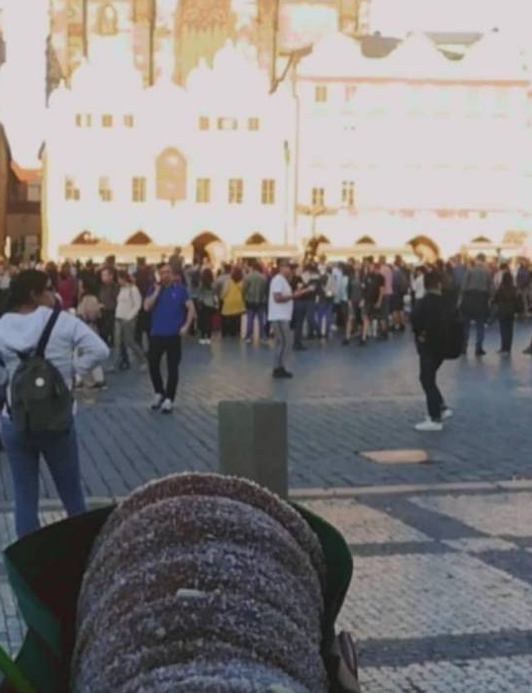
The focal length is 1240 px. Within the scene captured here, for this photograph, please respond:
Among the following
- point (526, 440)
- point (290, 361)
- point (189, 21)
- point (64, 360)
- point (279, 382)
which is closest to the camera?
point (64, 360)

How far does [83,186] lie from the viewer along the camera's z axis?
5931 cm

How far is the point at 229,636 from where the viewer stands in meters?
2.16

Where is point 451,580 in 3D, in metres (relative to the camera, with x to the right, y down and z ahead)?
(0.93, 1.18, 6.39)

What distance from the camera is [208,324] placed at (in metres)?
27.8

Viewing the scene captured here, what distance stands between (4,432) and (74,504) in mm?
593

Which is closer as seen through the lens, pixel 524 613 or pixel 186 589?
pixel 186 589

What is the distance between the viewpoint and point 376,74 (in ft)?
203

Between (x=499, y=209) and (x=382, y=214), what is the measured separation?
6.10m

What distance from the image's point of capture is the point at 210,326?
2779 cm

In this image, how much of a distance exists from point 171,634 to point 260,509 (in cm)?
52

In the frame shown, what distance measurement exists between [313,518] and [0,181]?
67469 millimetres

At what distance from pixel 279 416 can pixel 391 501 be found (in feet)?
8.33

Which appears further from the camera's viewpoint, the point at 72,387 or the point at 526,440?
the point at 526,440

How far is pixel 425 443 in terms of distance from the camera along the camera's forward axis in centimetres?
1159

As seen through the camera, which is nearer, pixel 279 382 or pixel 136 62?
pixel 279 382

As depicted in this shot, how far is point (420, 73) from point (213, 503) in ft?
203

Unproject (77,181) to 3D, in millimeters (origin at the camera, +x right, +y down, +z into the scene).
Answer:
(-9072, -7956, 59344)

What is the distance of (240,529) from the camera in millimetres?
2476

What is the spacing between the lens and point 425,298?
12602 millimetres

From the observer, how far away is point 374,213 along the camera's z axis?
205ft

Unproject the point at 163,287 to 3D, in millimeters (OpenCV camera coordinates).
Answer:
(-1133, -657, 13719)

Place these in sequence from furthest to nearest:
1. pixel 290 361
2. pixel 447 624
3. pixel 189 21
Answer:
pixel 189 21, pixel 290 361, pixel 447 624
